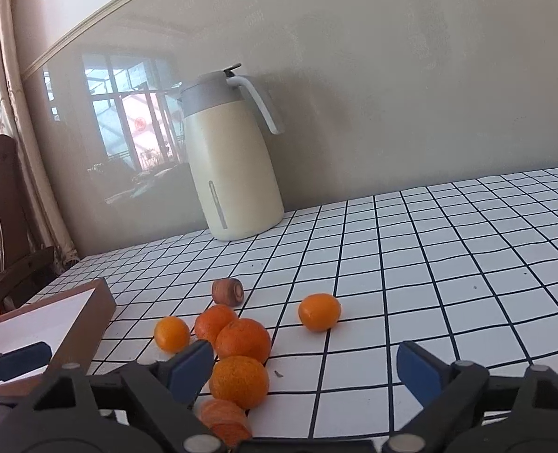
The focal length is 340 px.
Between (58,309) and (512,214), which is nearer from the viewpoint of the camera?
(512,214)

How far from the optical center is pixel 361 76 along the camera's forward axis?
55.5 cm

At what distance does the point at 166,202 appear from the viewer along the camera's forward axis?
2.379 ft

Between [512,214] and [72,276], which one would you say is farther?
[72,276]

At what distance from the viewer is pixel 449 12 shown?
47.4 centimetres

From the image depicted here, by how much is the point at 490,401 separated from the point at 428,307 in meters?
0.197

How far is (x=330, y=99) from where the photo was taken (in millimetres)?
582

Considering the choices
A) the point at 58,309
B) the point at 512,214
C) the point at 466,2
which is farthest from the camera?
the point at 466,2

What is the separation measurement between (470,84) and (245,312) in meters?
0.528

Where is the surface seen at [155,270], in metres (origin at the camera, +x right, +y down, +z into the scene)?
(-0.201, 0.067, 0.536)

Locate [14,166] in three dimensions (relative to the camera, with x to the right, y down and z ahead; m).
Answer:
(-0.701, -0.180, 0.715)

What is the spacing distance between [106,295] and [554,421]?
468 millimetres

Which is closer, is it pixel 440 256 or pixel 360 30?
pixel 440 256

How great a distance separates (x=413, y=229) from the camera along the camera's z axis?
0.411m

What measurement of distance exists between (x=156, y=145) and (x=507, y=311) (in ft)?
2.233

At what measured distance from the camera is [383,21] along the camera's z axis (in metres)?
0.512

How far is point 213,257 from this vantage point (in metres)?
0.515

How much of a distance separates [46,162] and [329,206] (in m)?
0.753

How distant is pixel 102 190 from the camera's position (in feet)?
2.490

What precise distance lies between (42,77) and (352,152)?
0.805 meters

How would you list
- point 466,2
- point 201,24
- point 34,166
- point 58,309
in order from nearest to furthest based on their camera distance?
1. point 58,309
2. point 466,2
3. point 201,24
4. point 34,166

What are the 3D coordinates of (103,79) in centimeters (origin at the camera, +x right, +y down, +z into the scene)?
(-39.9, -33.8, 66.6)

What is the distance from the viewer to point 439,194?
0.508m
